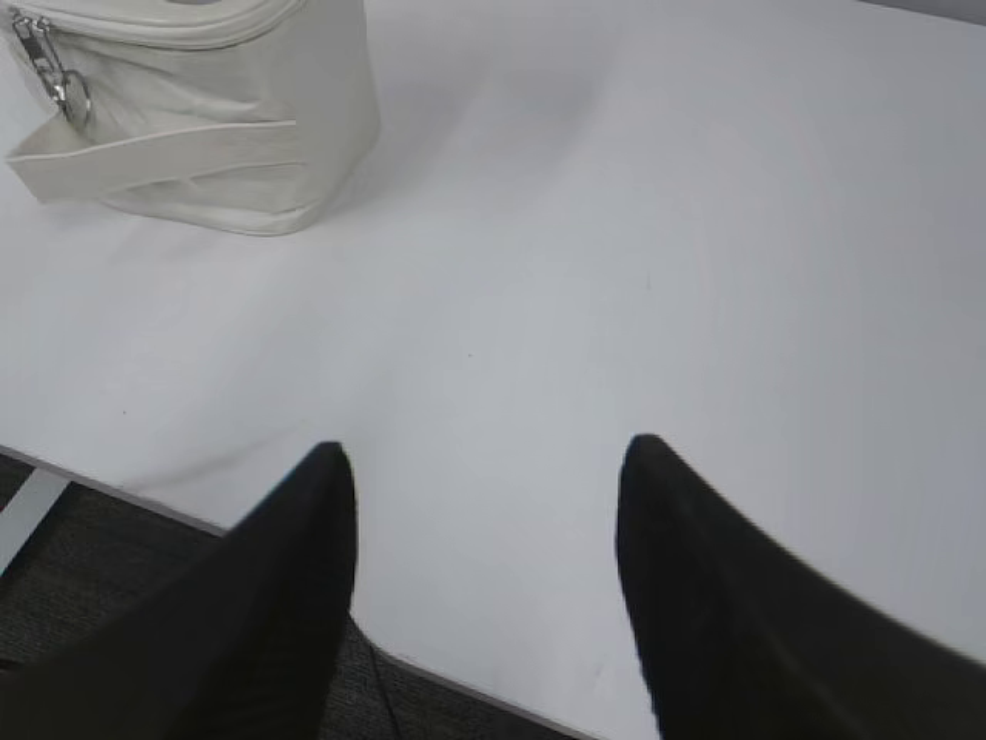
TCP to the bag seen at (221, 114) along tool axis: 0.284 meters.
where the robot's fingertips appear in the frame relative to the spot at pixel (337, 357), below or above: Below.
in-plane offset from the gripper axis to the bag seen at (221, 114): 0.124 meters to the left, 0.021 meters up.
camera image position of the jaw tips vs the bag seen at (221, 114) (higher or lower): Lower.
